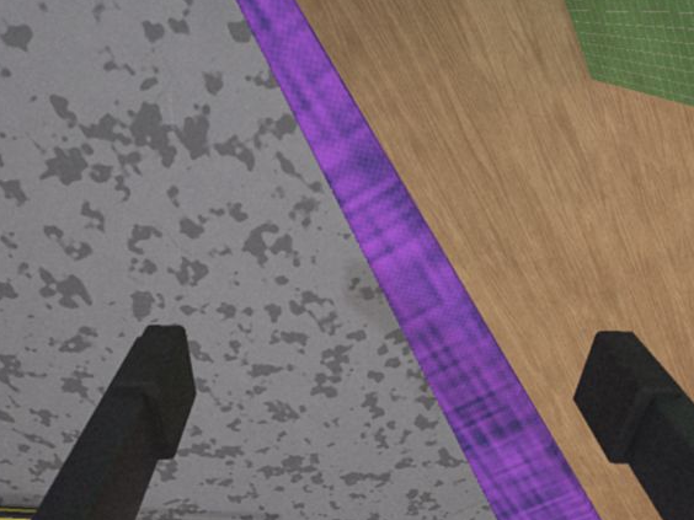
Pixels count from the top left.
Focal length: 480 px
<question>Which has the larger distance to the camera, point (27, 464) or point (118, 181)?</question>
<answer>point (27, 464)</answer>
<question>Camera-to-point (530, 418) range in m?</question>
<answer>0.203</answer>
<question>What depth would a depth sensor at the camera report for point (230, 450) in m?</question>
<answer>0.202</answer>
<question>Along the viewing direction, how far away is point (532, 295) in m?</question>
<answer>1.002</answer>
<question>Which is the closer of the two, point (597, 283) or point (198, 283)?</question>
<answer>point (198, 283)</answer>
